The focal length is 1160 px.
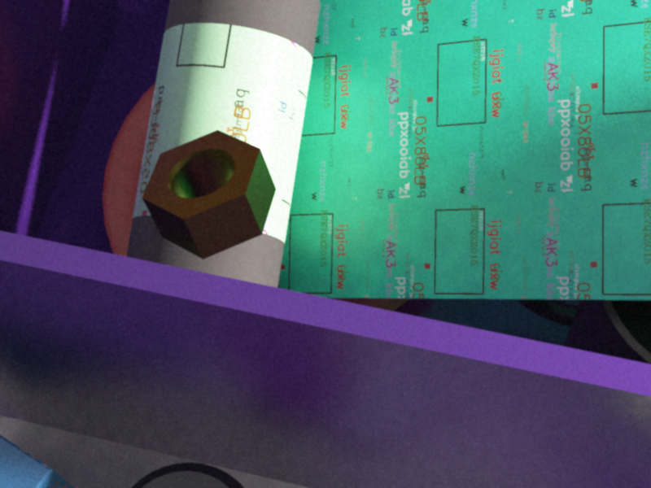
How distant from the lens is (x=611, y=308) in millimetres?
426

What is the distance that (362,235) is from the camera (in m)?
0.468

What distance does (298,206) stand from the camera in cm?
48.4

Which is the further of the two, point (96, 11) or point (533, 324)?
point (96, 11)

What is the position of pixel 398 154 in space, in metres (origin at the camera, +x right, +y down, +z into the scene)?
(0.029, -0.036, 0.463)

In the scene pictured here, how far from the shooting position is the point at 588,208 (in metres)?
0.424

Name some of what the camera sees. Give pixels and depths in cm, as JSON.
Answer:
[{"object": "nut", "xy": [216, 210], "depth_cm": 38.8}]

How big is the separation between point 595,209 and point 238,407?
14.9 centimetres

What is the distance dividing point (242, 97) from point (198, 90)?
0.017 metres

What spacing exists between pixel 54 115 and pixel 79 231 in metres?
0.059

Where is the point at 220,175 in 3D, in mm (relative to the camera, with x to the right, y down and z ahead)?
(-38, -25, 418)

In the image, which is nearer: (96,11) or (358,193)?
(358,193)

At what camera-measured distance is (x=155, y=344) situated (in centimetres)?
37.6

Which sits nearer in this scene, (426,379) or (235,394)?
(426,379)

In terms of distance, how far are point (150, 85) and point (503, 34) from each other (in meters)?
0.236

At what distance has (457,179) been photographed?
1.476 ft

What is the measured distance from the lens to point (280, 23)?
44.1 centimetres

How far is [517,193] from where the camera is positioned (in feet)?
1.436
